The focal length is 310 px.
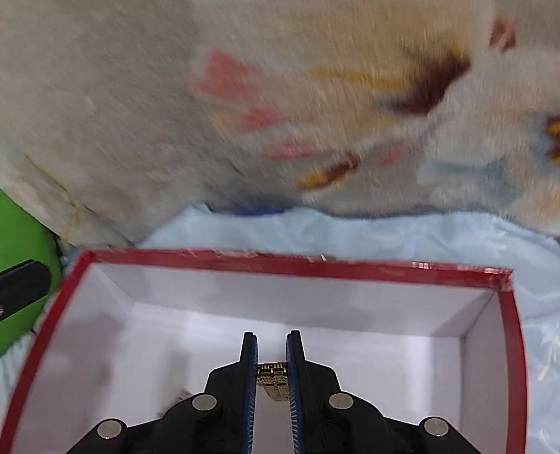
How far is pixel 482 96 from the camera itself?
13.9cm

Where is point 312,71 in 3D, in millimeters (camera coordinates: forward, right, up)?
(155, 18, 86)

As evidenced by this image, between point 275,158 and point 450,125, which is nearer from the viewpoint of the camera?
point 450,125

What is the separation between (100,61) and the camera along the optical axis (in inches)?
6.39

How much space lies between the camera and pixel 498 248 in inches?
7.58

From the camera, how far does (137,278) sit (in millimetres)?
245

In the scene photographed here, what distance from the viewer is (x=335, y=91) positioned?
163 millimetres

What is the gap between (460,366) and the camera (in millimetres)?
180

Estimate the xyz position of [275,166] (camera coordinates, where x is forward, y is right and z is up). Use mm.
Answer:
(227, -3, 45)

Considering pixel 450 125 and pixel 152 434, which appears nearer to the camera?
pixel 152 434

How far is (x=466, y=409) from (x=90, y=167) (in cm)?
37.0

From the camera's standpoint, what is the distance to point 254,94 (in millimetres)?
176

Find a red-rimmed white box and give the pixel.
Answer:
(515,331)

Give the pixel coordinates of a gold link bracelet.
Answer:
(273, 378)

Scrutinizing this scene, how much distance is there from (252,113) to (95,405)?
0.291 meters

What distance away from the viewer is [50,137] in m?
0.221

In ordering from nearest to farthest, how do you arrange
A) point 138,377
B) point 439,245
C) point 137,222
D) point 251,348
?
1. point 251,348
2. point 439,245
3. point 138,377
4. point 137,222

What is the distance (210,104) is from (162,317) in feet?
0.661

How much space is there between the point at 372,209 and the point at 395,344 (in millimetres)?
109
